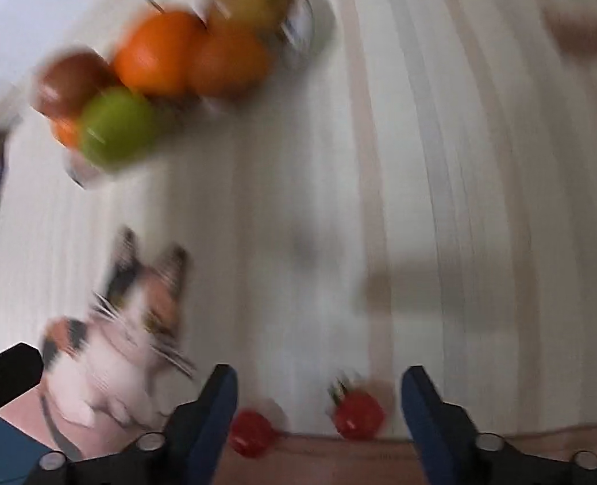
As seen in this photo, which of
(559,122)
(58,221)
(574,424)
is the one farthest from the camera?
(58,221)

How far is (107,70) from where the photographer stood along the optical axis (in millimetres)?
247

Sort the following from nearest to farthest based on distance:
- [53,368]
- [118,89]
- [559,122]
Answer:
1. [559,122]
2. [118,89]
3. [53,368]

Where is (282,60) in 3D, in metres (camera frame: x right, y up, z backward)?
(-0.012, 0.125, -0.221)

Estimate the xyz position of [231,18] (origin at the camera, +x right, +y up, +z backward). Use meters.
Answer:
(-0.048, 0.158, -0.212)

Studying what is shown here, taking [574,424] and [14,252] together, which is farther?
[14,252]

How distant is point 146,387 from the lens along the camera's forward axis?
252mm

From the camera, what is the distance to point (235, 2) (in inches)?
8.06

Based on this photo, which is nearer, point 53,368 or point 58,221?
point 53,368

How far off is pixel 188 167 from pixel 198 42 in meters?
0.10

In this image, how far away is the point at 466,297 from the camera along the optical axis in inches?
6.80

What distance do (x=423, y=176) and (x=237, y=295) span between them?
0.454 feet

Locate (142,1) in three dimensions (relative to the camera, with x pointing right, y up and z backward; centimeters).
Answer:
(-21.4, 33.4, -36.8)

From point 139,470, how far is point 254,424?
0.14 metres

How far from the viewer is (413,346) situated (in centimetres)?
17.9

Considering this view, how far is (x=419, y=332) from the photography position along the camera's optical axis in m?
0.18

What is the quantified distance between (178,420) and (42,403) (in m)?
0.42

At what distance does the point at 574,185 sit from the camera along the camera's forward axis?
15.6 cm

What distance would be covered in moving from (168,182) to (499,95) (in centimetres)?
24.9

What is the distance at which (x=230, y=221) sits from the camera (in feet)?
0.79

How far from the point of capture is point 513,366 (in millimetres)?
155

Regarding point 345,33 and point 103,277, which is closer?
point 345,33

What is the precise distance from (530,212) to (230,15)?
9.02 inches
